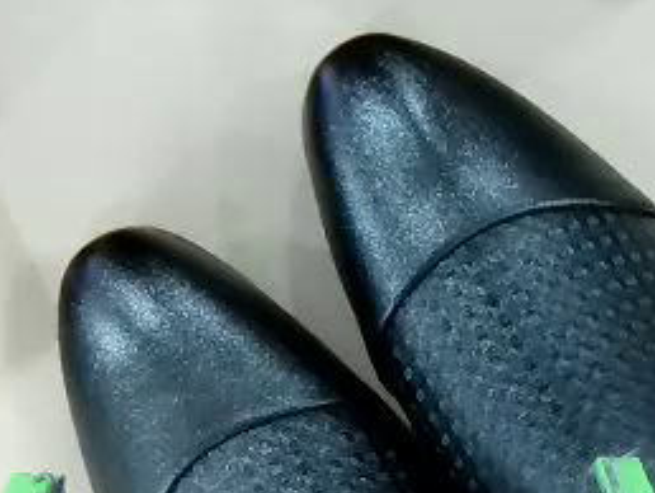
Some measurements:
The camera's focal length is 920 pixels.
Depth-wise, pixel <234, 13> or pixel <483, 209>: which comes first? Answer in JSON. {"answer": "pixel <483, 209>"}
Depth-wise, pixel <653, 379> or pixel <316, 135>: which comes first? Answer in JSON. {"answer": "pixel <653, 379>"}
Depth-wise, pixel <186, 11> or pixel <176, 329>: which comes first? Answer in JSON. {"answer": "pixel <176, 329>"}
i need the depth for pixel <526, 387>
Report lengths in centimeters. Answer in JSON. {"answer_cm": 19.2}
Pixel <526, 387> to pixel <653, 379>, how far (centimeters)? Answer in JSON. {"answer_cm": 2.7}
